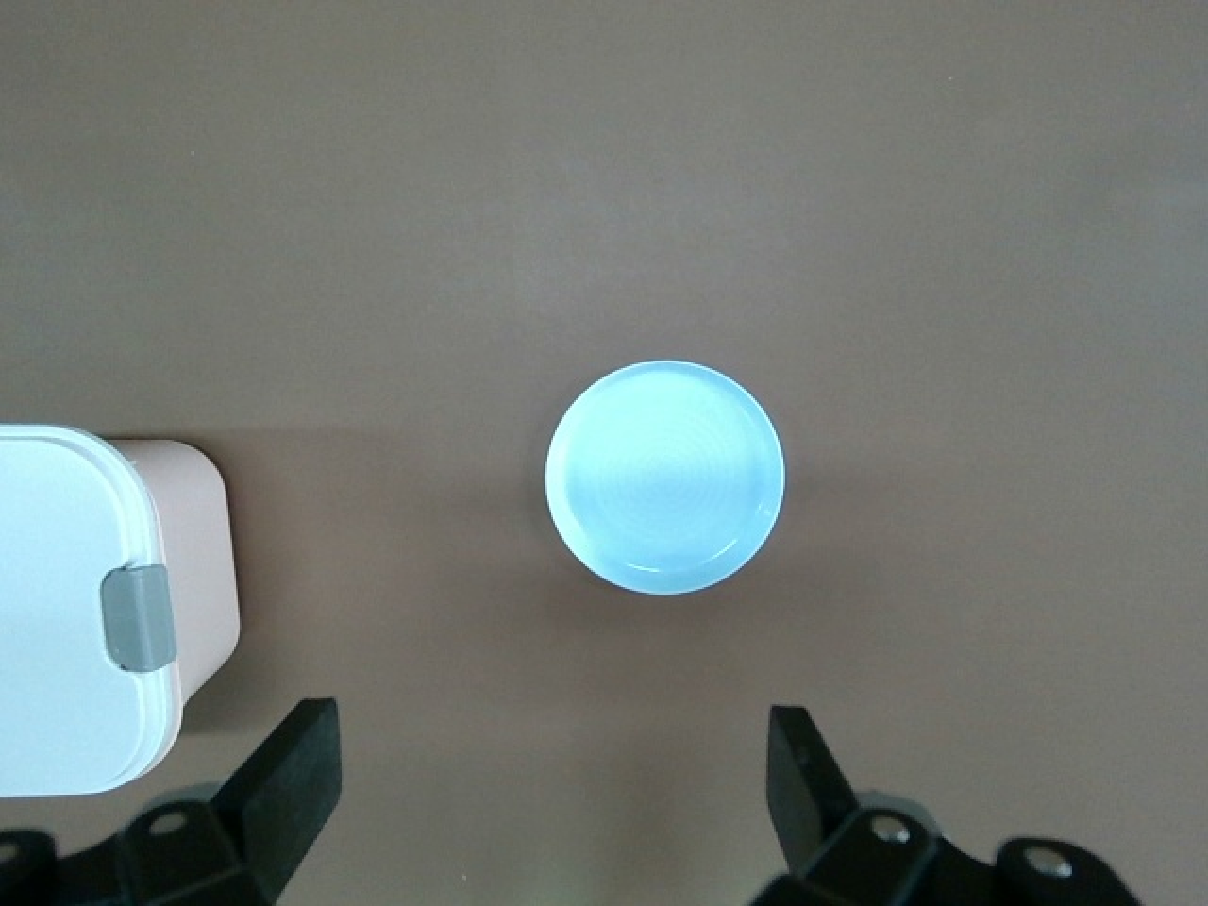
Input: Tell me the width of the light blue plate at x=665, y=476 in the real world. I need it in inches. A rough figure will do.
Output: 7
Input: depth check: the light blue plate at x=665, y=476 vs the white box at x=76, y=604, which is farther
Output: light blue plate
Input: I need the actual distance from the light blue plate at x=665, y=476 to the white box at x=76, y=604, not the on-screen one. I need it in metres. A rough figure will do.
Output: 0.40
